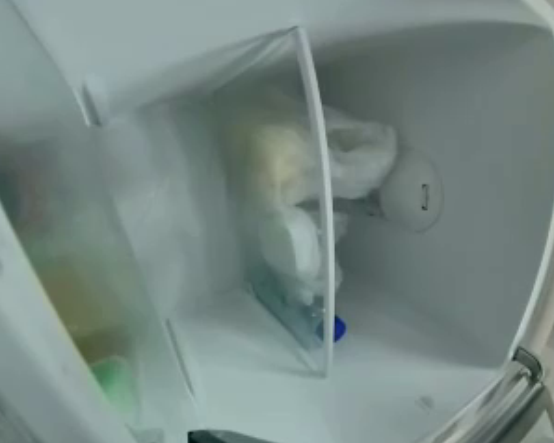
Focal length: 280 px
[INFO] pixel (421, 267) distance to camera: 46.7 cm
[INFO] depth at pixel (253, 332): 47.6 cm
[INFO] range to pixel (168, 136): 47.4 cm
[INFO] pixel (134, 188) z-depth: 45.6 cm
